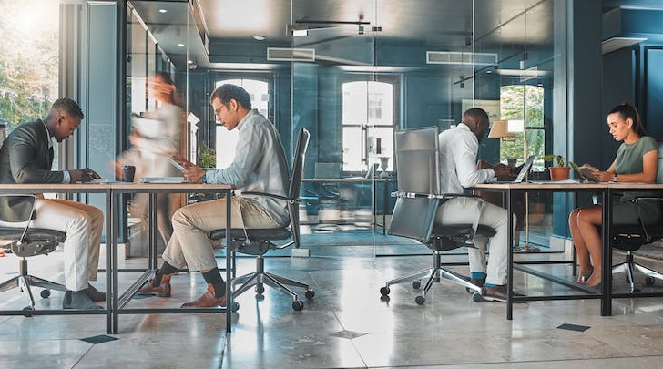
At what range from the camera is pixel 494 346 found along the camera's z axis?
2925 mm

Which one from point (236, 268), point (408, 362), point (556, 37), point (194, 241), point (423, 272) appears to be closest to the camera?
point (408, 362)

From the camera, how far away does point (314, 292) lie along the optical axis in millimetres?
4208

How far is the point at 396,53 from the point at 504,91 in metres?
1.23

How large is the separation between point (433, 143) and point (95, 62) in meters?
3.63

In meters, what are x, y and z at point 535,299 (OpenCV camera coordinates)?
(1.13, 0.63, 3.52)

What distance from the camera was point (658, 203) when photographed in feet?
14.2

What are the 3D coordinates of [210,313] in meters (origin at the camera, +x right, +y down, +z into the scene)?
(-0.69, 0.74, 3.64)

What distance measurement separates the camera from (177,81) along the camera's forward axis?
679 cm

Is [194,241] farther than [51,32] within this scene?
No

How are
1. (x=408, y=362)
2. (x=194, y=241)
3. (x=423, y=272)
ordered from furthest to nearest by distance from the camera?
(x=423, y=272) > (x=194, y=241) > (x=408, y=362)

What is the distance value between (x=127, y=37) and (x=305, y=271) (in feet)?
9.39

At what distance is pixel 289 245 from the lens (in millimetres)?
4286

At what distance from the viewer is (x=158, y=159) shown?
5182 millimetres

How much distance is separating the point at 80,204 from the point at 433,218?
228 centimetres

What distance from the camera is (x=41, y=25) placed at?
6.22 metres

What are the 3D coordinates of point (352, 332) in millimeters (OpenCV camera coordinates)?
(108, 744, 3212)

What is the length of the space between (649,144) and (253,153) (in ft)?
8.65

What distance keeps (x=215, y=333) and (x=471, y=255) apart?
1.86 meters

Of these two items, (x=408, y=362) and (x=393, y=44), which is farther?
(x=393, y=44)

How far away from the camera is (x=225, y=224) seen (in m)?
3.57

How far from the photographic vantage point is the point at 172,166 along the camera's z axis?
5.01 m
